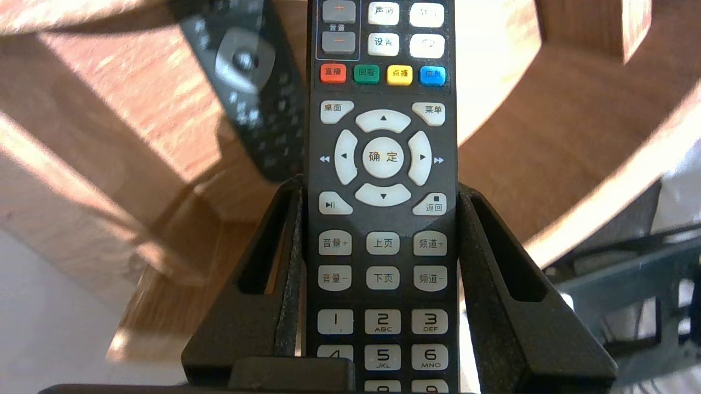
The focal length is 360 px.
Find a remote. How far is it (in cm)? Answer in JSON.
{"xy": [380, 174], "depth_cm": 9.5}
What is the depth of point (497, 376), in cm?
6.8
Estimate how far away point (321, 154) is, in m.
0.10
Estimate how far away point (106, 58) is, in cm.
20.2
